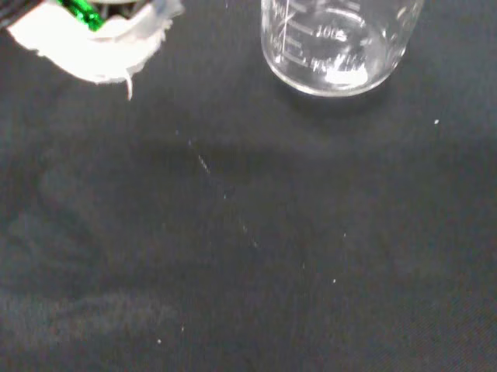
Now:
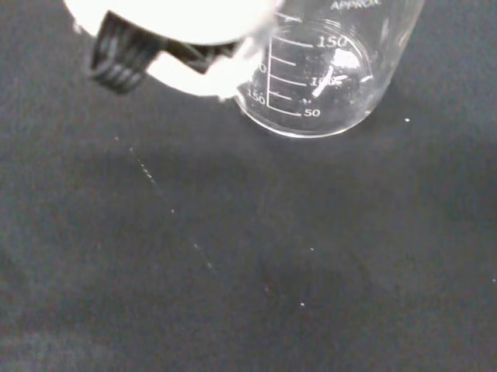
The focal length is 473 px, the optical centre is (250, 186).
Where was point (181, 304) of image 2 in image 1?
[231, 275]
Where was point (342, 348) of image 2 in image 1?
[366, 319]
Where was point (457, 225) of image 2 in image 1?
[475, 217]
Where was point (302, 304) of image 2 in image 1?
[334, 280]
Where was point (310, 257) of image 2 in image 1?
[342, 241]
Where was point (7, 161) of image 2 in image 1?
[86, 150]
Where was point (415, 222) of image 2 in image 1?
[437, 213]
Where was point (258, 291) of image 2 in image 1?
[296, 268]
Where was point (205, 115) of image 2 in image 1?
[253, 112]
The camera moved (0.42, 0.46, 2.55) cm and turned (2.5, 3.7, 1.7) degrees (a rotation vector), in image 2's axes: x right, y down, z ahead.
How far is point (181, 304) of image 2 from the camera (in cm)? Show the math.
Match in image 1: (231, 275)
Lens distortion: small
Without the rotation = (231, 275) rotated by (-2.5, -3.7, -1.7) degrees = (203, 298)
Parallax in x = 203 − 181 = 22 px
Pixels from centre = 203 − 250 = -47 px
Depth = (focal length × move right − pixels from centre × move ahead) ÷ parallax = (473 × 0.42 − (-47) × 2.55) ÷ 22 = (198.66 − (-119.85)) ÷ 22 = 318.51 ÷ 22 = 14.5 cm
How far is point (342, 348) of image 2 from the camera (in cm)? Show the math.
Match in image 1: (366, 319)
Lens distortion: small
Without the rotation = (366, 319) rotated by (-2.5, -3.7, -1.7) degrees = (340, 336)
Parallax in y = 336 − 348 = -12 px
Pixels from centre = 336 − 186 = 150 px
Depth = (focal length × move down − pixels from centre × move ahead) ÷ parallax = (473 × 0.46 − 150 × 2.55) ÷ (-12) = (217.58 − 382.5) ÷ (-12) = -164.92 ÷ (-12) = 13.7 cm
